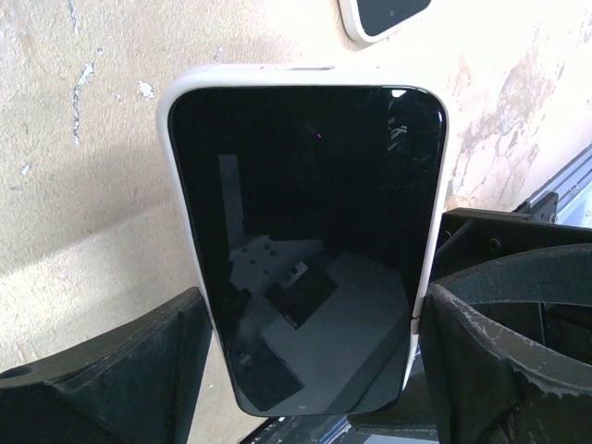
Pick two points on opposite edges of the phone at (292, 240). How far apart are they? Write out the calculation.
Actual span ≈ 7.3 cm
Opposite edges: (189, 239), (435, 243)
Apparent span = √((435 - 189)² + (243 - 239)²) = 246 px
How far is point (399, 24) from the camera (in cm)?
23.6
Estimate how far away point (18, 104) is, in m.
0.136
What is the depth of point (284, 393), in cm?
15.1
